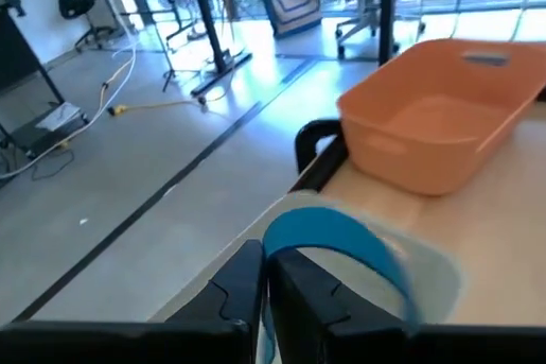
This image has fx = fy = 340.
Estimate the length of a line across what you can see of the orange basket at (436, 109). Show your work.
Physical span ≈ 21.9 cm
Edge pixels: (361, 169), (532, 46)
Span in pixels = sqrt((532 - 361)^2 + (169 - 46)^2) = 211 px
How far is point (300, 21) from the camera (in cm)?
315.4
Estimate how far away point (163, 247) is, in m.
1.576
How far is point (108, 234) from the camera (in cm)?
174.7
